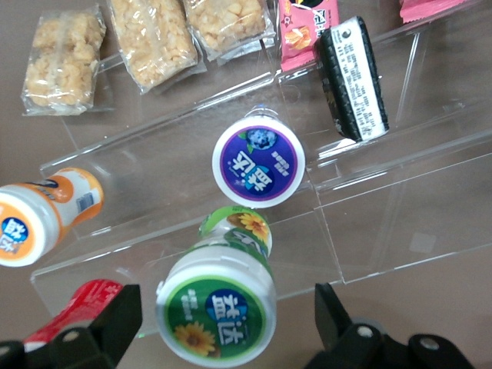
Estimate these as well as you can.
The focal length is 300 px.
the blue-lidded bottle width (real): 5.4 centimeters
measured depth of the blue-lidded bottle: 17.2 centimeters
est. distance the green gum @ (218,304) to the blue-lidded bottle @ (259,161): 8.1 centimeters
